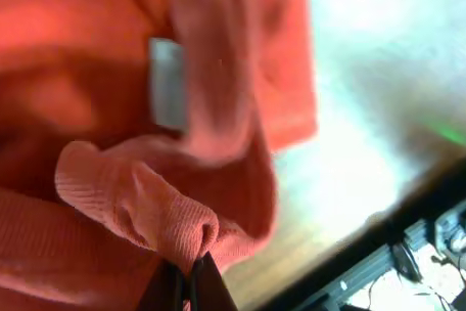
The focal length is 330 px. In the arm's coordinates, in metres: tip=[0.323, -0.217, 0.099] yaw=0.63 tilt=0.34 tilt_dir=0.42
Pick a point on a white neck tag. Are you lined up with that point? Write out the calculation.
White neck tag: pixel (167, 82)
Where the gripper would land: (131, 130)
Error right in the image ≈ 0.018 m
Error up in the image ≈ 0.024 m
Image right, in the arm's axes = (cos(yaw), sin(yaw)) = (cos(0.63), sin(0.63)) = (0.808, 0.589)
Image up, in the arm's axes = (-sin(yaw), cos(yaw)) = (-0.589, 0.808)
Move = error right × image right + error up × image up = 0.018 × (0.808, 0.589) + 0.024 × (-0.589, 0.808) = (0.000, 0.030) m
New position = tip + move = (0.323, -0.217) + (0.000, 0.030) = (0.323, -0.187) m
Length of the move = √(0.000² + 0.030²) = 0.030 m
Lined up (within 0.02 m)? 0.030 ≥ 0.02, so no
